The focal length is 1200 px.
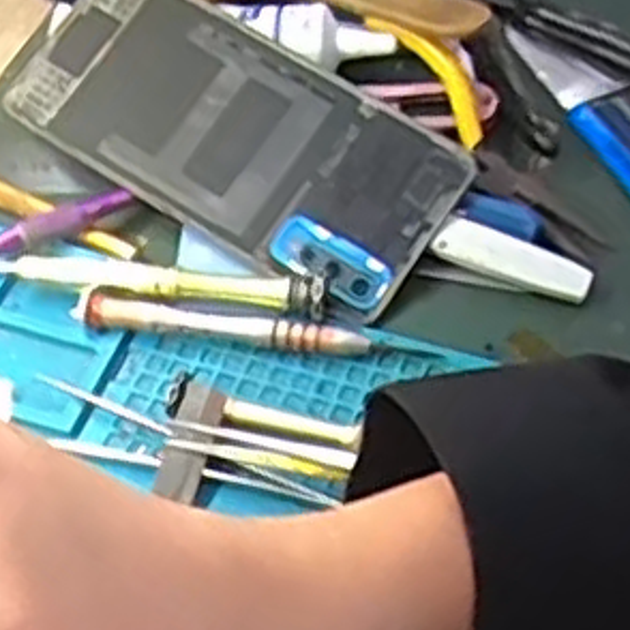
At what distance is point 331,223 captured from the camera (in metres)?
0.419

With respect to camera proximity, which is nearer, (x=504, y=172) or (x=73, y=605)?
(x=73, y=605)

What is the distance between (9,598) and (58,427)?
0.184 metres

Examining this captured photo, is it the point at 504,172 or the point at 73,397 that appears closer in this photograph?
the point at 73,397

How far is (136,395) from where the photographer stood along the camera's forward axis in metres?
0.391

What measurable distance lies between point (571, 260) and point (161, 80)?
0.524 ft

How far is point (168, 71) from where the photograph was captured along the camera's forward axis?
44.5 cm

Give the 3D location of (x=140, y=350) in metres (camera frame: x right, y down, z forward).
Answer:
(-0.058, 0.012, 0.400)

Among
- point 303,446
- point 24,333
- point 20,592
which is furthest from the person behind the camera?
point 24,333

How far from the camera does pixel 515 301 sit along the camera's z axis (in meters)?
0.410

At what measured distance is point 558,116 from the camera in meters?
0.457

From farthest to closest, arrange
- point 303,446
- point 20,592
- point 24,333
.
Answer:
1. point 24,333
2. point 303,446
3. point 20,592

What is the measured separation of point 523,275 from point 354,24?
13.0cm

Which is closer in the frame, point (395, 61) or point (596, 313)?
point (596, 313)

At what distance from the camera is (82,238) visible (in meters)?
0.432

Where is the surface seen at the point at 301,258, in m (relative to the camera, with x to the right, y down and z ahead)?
(-0.005, -0.019, 0.416)

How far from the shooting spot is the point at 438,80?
459 mm

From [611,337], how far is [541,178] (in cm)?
6.6

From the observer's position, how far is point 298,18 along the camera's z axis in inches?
18.19

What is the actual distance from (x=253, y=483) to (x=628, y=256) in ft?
0.517

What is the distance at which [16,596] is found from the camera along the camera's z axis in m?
0.197

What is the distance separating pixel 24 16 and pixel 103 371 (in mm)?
189

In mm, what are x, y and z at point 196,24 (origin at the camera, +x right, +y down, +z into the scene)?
(-43, -105, 450)
